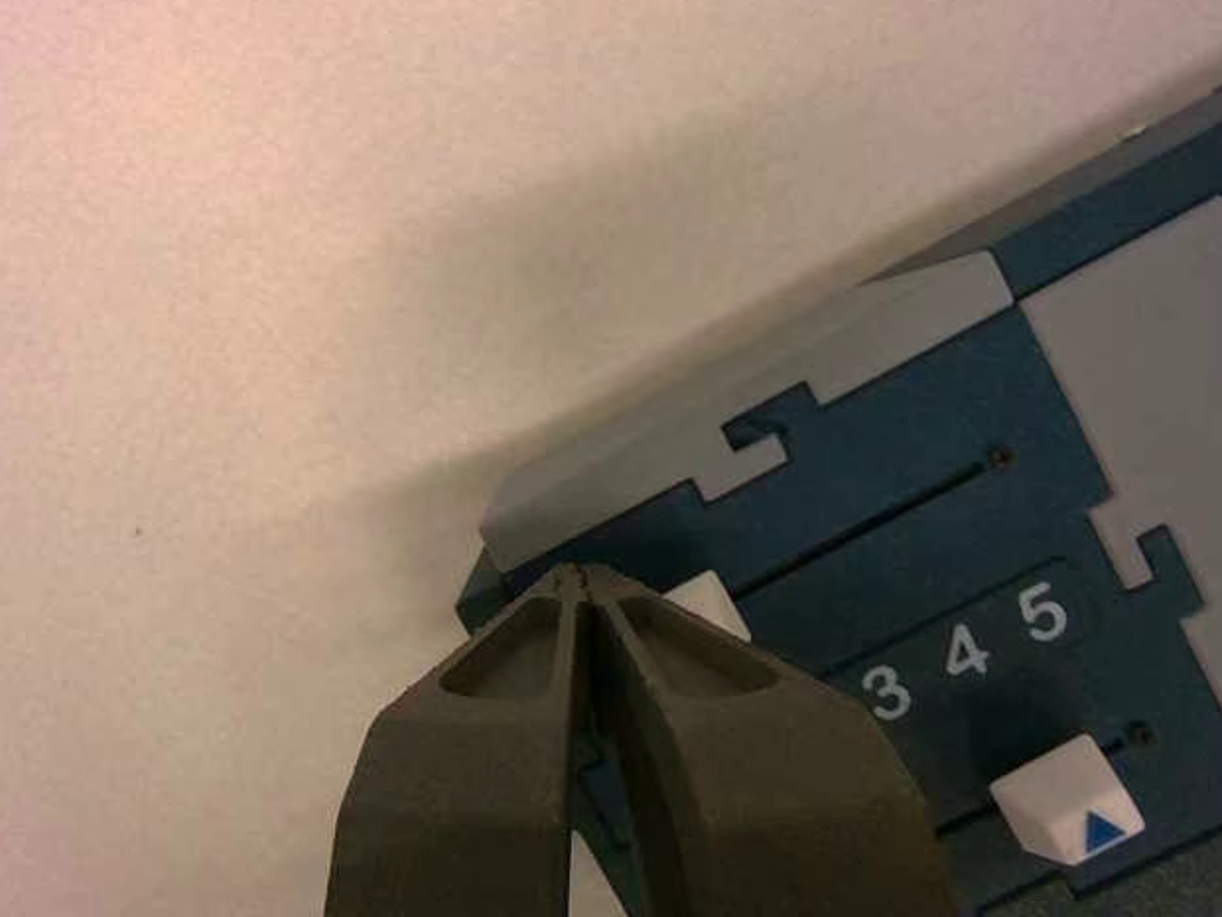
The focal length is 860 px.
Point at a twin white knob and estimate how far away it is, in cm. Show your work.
Location: (1069, 809)
Endpoints: (1013, 835), (1120, 777)
Apparent span = √((1120 - 1013)² + (835 - 777)²) = 122 px
Physical span ≈ 1.9 cm
Distance = focal length × physical span / apparent span = 860 × 1.9 / 122 = 13.4 cm
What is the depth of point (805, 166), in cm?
22.5
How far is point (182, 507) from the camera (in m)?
0.24
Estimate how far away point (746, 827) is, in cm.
7.1
